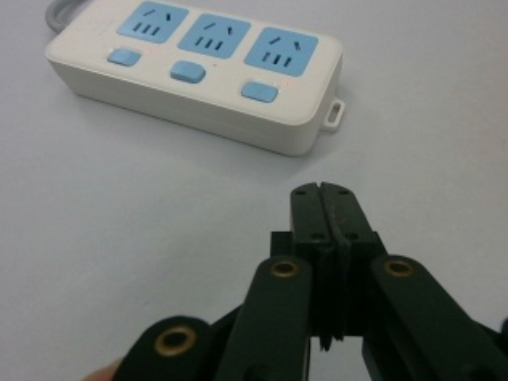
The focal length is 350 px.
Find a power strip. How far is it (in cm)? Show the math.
Location: (219, 71)
Edges: (54, 40), (343, 103)
Size in pixels = √((343 − 54)² + (103 − 40)²) = 296 px
Physical size ≈ 17.6 cm
Depth = focal length × physical size / size in pixels = 350 × 17.6 / 296 = 20.8 cm
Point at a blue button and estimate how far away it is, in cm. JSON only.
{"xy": [256, 90], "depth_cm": 18.2}
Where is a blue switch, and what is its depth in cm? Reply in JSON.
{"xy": [124, 57], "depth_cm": 19.7}
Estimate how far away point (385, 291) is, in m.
0.065
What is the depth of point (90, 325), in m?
0.156
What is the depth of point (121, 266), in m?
0.169
